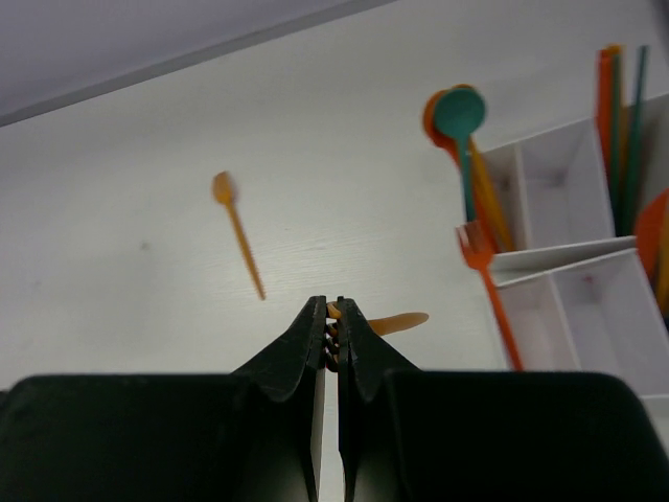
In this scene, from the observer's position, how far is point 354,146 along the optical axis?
1.559 ft

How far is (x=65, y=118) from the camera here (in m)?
0.63

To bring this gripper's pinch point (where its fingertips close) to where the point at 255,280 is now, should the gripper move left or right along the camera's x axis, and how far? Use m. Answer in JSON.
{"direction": "left", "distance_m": 0.087}

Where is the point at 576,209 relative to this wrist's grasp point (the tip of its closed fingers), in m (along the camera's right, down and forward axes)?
(0.198, -0.053, 0.181)

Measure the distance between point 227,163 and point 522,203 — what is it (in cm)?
34.6

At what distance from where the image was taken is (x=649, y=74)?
0.40m

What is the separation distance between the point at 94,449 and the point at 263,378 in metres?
0.05

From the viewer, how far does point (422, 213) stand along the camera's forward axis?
0.44 metres

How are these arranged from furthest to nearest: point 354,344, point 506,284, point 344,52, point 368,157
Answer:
point 344,52
point 368,157
point 506,284
point 354,344

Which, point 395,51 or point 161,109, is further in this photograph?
point 161,109

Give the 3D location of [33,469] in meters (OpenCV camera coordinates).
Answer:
(-0.022, 0.016, 0.030)

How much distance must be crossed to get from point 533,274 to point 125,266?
478 millimetres

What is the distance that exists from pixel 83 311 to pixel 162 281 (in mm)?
127

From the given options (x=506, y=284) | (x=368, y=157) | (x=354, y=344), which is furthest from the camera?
(x=368, y=157)

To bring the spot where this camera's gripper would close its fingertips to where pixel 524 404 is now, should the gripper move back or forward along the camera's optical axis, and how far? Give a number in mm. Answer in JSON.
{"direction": "back", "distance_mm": 116}

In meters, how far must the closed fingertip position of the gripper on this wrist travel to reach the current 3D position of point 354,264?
0.30

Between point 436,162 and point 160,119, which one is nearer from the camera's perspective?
point 436,162

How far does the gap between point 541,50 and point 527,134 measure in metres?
0.10

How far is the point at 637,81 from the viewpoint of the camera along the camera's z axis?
38.9 centimetres

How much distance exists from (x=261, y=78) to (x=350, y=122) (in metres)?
0.14

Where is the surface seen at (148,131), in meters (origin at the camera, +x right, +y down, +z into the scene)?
(-0.254, -0.165, 0.572)

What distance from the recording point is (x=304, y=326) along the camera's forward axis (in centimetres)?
11.1

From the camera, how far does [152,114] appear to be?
22.67 inches

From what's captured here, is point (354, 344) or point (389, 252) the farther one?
point (389, 252)

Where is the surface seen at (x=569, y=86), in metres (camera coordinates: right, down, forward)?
(0.245, -0.168, 0.419)

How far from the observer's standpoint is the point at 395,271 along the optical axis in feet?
1.42

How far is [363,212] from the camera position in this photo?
45.6cm
